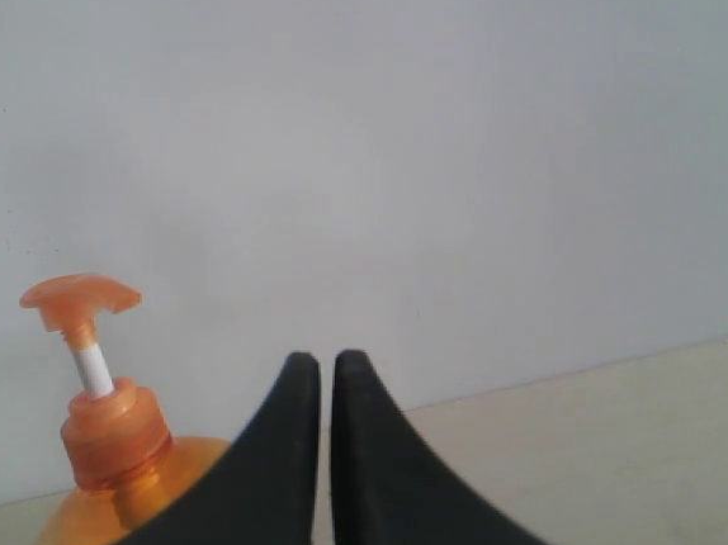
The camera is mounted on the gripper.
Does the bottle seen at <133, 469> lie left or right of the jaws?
That's left.

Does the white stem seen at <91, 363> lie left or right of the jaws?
That's left.

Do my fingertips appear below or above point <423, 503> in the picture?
In the picture, the fingertips are above point <423, 503>.

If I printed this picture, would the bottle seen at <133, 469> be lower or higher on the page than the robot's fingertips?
In the picture, the bottle seen at <133, 469> appears lower than the robot's fingertips.

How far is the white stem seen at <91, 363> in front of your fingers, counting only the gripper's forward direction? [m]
That'd be 0.093 m.

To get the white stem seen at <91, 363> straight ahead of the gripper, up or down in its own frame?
It's down.

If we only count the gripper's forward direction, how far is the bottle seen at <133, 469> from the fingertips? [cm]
Approximately 7.8 cm.

